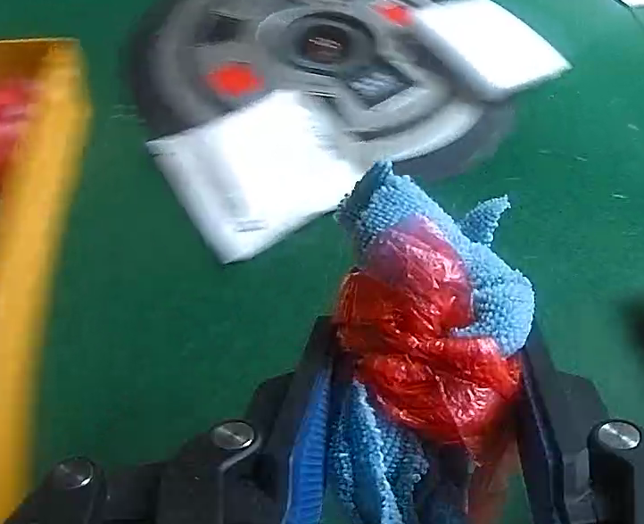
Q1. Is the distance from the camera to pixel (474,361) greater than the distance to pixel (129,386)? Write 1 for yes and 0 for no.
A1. 0

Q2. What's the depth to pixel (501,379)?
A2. 9.5 centimeters

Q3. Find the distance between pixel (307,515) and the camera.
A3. 7.7 centimeters

